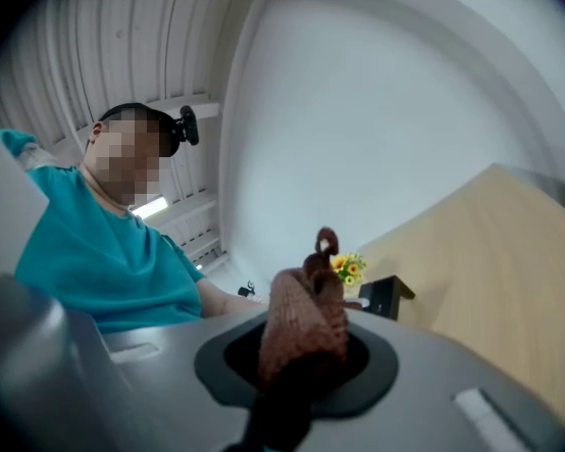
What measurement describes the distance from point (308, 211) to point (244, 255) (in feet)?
8.119

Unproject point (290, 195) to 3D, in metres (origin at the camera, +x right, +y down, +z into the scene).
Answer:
(0.067, -0.280, 1.389)

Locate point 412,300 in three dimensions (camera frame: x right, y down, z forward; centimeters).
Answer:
(31.7, 18.4, 27.8)

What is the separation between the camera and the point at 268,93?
0.998 metres

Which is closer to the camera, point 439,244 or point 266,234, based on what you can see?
point 439,244

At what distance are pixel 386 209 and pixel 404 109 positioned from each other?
0.555m

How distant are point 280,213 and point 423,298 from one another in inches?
56.88

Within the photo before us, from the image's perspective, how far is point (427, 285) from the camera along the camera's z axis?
0.892ft

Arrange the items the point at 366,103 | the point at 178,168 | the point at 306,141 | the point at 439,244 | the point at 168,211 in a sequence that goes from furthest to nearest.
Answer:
the point at 168,211 → the point at 178,168 → the point at 306,141 → the point at 366,103 → the point at 439,244

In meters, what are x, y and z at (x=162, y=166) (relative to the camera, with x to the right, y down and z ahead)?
(-1.562, -0.766, 1.700)

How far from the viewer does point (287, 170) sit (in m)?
1.267

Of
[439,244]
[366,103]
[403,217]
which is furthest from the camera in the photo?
[403,217]

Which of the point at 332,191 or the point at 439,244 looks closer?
the point at 439,244

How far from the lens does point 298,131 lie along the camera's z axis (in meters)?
1.001

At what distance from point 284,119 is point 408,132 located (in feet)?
2.772

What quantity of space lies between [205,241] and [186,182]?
2039 millimetres

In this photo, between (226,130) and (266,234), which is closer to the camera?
(226,130)

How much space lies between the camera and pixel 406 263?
1.406 feet

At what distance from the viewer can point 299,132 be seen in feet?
3.275

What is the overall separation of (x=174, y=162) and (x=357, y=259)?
7.708ft

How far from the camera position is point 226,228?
3334 mm

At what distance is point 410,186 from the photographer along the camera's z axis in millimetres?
637

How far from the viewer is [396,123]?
1.822 ft
